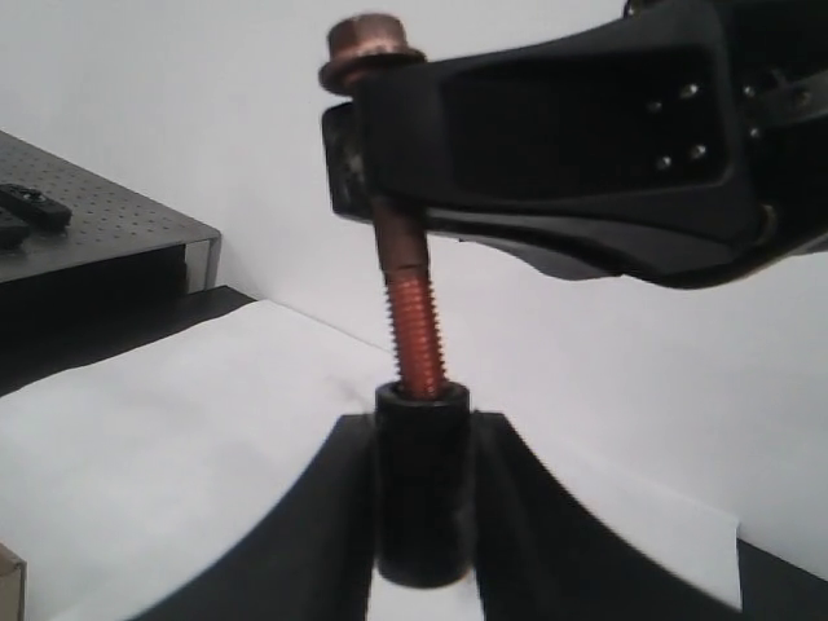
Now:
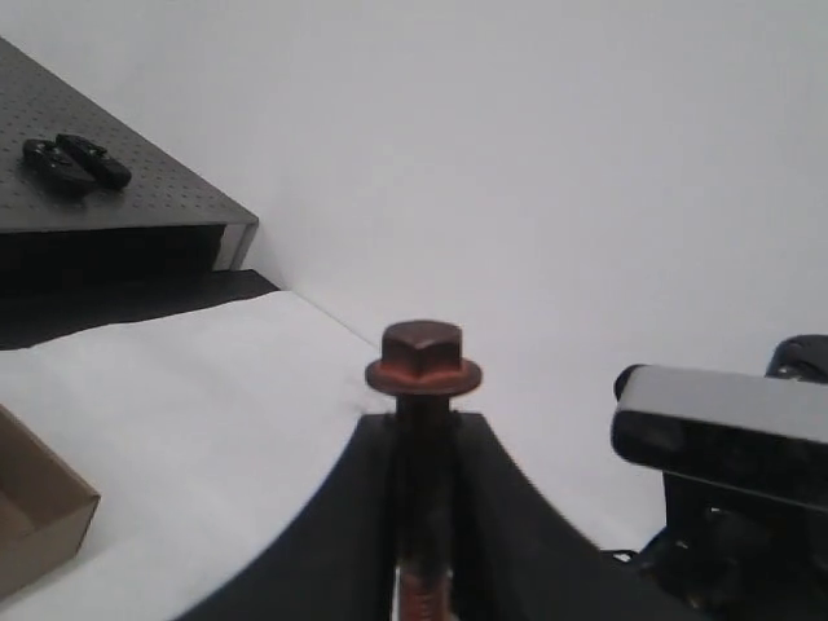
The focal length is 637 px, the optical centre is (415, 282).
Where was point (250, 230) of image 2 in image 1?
[215, 246]
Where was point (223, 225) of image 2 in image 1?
[181, 246]
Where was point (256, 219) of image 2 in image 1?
[218, 233]
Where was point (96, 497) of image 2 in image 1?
[20, 565]
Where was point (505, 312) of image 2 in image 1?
[484, 277]
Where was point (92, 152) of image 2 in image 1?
[26, 196]
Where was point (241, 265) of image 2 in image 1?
[214, 283]
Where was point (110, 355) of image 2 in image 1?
[64, 403]
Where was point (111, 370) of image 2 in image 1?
[65, 419]
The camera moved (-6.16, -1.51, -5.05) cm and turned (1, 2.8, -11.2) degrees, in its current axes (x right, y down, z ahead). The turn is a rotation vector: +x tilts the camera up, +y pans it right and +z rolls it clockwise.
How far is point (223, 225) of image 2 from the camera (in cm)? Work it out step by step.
Same point in image 1: (181, 246)
Lens distortion: small
With the camera's turn undone = (181, 246) rotated by (-1, -2.8, 11.2) degrees = (156, 208)
Disparity in x = 156 - 223 = -67 px
Pixels from centre = 156 - 415 = -259 px
Depth = (focal length × move right - pixels from centre × move ahead) / disparity = (637 × (-6.16) - (-259) × (-5.05)) / (-67) = (-3923.92 - 1307.95) / (-67) = -5231.87 / (-67) = 78.1 cm
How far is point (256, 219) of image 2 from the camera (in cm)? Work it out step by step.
Same point in image 1: (218, 233)
Lens distortion: small
With the camera's turn undone = (218, 233) rotated by (-1, -2.8, 11.2) degrees = (196, 202)
Disparity in x = 196 - 256 = -60 px
Pixels from centre = 196 - 415 = -219 px
Depth = (focal length × move right - pixels from centre × move ahead) / disparity = (637 × (-6.16) - (-219) × (-5.05)) / (-60) = (-3923.92 - 1105.95) / (-60) = -5029.87 / (-60) = 83.8 cm
